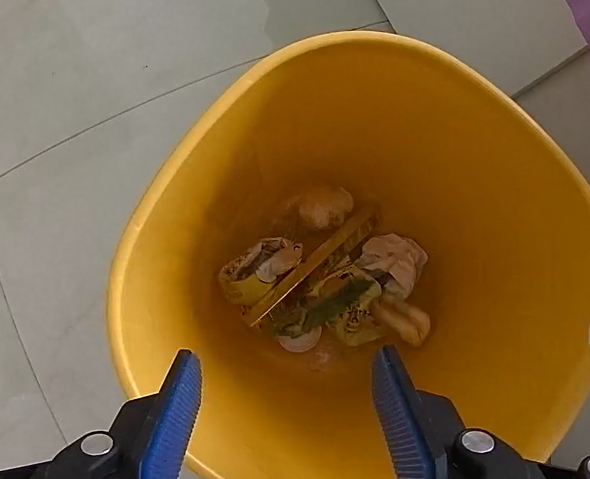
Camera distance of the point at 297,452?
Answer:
Close to 23.5 cm.
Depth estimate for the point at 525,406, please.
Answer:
19.6 cm.
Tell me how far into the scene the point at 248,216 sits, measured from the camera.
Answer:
The camera is 34.1 cm from the point at 248,216.
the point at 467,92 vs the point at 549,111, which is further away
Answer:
The point at 549,111 is deeper.
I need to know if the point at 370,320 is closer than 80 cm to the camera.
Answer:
Yes.
